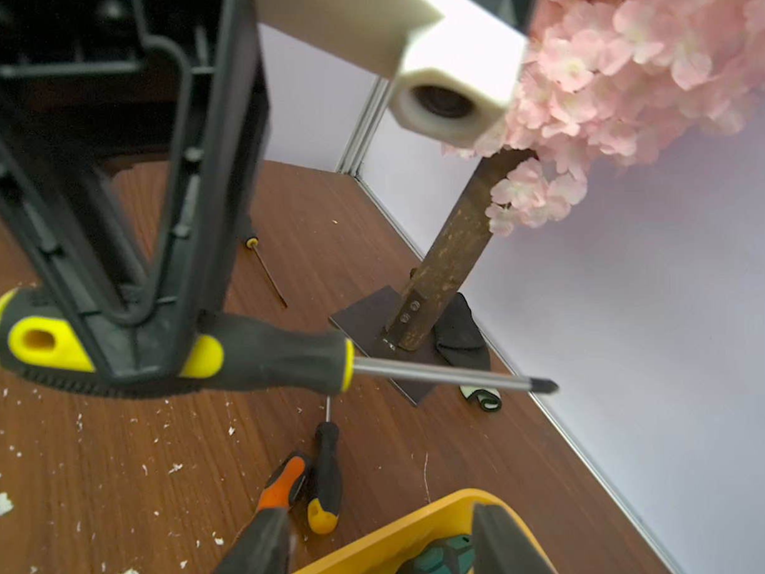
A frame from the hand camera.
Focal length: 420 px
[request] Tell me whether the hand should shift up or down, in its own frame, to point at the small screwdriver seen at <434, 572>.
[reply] down
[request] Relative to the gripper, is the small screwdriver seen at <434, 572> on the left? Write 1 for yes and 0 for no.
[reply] 0
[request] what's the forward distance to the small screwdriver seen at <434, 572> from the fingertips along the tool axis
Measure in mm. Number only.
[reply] 133
